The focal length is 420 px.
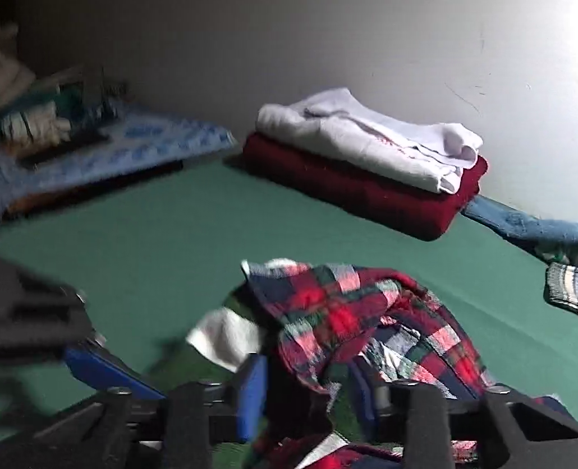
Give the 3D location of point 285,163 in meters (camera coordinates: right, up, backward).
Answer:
(-0.005, 0.087, -0.508)

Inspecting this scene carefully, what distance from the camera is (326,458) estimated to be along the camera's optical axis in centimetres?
15.0

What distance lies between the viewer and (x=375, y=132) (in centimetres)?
47.0

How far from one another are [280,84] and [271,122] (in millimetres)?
258

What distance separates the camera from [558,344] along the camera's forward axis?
297mm

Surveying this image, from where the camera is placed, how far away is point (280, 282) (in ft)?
0.764

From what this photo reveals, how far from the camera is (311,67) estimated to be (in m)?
0.680

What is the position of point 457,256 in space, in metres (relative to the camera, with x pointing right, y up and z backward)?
(0.175, -0.022, -0.412)

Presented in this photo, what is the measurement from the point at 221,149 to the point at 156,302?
1.587 feet

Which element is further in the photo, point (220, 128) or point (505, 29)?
point (220, 128)

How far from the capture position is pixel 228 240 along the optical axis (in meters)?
0.403

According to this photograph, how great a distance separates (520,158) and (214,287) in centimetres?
45.5

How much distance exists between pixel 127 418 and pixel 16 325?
97 mm

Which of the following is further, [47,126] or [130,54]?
[130,54]

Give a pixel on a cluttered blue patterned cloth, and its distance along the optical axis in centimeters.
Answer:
[99,154], 62.9 centimeters

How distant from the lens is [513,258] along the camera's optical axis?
1.371 ft

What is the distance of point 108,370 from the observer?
16.6 cm

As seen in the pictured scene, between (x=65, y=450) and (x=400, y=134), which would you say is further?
(x=400, y=134)
